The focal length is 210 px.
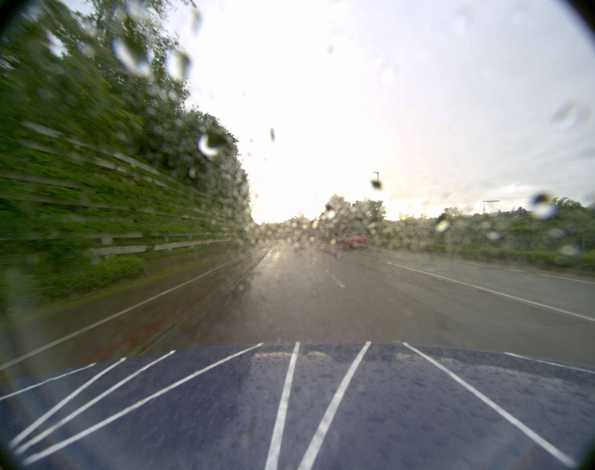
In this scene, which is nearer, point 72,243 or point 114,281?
point 72,243

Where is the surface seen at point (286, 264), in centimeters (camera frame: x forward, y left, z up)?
(1159, 68, -151)

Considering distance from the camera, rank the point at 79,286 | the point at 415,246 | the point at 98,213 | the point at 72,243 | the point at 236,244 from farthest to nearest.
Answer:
the point at 236,244, the point at 415,246, the point at 98,213, the point at 72,243, the point at 79,286

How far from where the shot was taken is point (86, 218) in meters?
6.85

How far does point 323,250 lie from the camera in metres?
19.8

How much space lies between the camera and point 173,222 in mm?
11010

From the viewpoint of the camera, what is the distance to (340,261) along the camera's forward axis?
11.9 meters

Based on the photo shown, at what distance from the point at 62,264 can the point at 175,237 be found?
554 centimetres

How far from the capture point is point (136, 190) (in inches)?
348

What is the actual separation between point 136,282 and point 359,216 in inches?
1215

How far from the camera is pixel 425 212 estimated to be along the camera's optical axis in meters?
74.1

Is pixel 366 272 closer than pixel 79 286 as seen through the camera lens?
No

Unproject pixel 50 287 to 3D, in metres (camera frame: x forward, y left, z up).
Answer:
(4.69, 5.58, -1.13)

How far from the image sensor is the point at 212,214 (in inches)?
707

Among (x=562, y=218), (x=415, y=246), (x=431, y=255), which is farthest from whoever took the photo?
(x=562, y=218)

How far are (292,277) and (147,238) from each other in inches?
246

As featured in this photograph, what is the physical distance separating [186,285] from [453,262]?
39.8 feet

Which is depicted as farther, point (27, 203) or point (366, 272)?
point (366, 272)

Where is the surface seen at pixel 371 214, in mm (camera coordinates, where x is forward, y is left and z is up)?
(31098, -10838, 3364)

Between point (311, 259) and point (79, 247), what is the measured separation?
1018 cm

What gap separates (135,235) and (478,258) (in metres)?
15.6

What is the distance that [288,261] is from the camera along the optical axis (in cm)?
1270

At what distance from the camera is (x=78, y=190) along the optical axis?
693 centimetres
